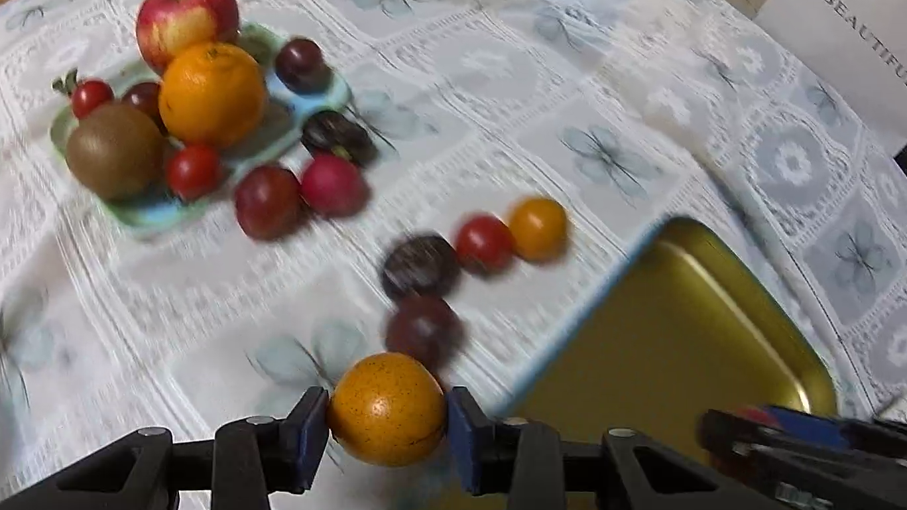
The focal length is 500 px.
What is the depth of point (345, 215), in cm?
28.4
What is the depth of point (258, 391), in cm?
21.6
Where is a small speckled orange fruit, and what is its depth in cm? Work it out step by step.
Location: (385, 409)
Opposite edges: (387, 352), (387, 466)
Apparent span = 466 - 352 = 114 px
True span: about 3.3 cm
Depth = focal length * true span / apparent span = 500 * 3.3 / 114 = 14.5 cm
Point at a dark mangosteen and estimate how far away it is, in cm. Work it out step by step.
Location: (419, 266)
Opposite edges: (378, 271), (459, 261)
Apparent span = sqrt((459 - 378)^2 + (271 - 261)^2) = 82 px
True span: about 4.2 cm
Depth = focal length * true span / apparent span = 500 * 4.2 / 82 = 25.6 cm
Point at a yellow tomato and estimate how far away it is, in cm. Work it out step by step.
Location: (537, 229)
Opposite edges: (530, 197), (550, 261)
Apparent span = sqrt((550 - 530)^2 + (261 - 197)^2) = 67 px
True span: about 3.8 cm
Depth = focal length * true span / apparent span = 500 * 3.8 / 67 = 28.4 cm
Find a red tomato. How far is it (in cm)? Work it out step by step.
Location: (483, 243)
Opposite edges: (465, 221), (504, 268)
Apparent span = sqrt((504 - 465)^2 + (268 - 221)^2) = 61 px
True span: about 3.3 cm
Depth = focal length * true span / apparent span = 500 * 3.3 / 61 = 27.0 cm
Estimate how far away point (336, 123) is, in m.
0.29
